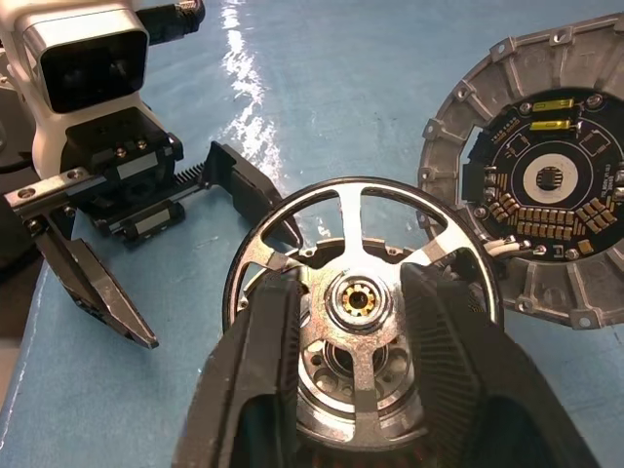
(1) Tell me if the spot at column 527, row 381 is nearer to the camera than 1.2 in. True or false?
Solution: False.
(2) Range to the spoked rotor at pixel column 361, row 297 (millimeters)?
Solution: 105 mm, roughly.
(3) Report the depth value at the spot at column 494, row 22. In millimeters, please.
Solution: About 356 mm.
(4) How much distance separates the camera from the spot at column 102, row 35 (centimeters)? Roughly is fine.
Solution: Approximately 14 cm.
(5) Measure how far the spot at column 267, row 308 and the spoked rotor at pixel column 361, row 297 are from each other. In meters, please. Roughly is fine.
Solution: About 0.04 m, straight-line.
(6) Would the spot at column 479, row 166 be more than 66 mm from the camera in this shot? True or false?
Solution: True.
